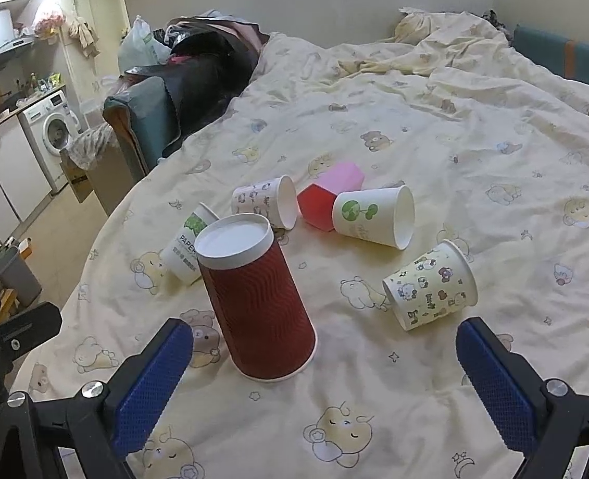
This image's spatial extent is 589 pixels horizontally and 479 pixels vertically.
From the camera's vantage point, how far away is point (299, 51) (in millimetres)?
1121

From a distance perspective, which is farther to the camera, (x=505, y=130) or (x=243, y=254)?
(x=505, y=130)

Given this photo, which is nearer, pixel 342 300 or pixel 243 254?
pixel 243 254

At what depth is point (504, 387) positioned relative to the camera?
0.067m

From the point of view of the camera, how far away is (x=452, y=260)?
252 millimetres

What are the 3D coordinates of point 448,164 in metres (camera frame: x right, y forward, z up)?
(0.237, 0.448, 0.116)

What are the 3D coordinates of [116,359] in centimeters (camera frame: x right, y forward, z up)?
(-20.0, 29.9, -13.2)

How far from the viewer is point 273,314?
0.775 ft

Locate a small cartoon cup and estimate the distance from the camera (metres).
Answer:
[429,287], 0.251 metres

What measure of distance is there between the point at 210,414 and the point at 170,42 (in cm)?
143.5

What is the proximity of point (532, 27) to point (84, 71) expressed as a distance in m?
3.537

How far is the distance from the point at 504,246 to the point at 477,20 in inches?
49.72

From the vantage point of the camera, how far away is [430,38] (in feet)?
3.428

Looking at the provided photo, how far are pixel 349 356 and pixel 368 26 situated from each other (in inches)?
65.69

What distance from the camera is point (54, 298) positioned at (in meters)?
1.197

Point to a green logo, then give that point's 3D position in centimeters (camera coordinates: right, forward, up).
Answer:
(375, 216), at (8.6, 33.4, 2.5)

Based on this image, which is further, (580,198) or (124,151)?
(124,151)

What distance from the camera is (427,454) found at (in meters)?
0.181

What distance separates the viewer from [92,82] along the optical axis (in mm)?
2453
